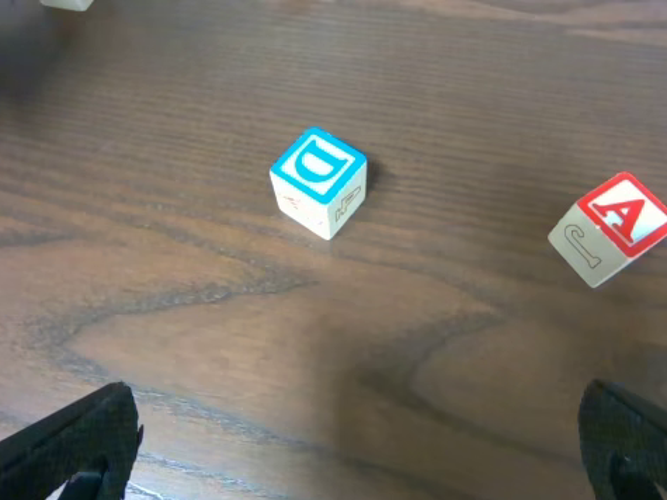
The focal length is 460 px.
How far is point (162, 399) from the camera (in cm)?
17.1
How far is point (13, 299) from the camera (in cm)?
18.9
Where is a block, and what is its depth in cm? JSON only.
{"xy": [618, 219], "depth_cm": 17.2}
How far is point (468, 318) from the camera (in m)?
0.184
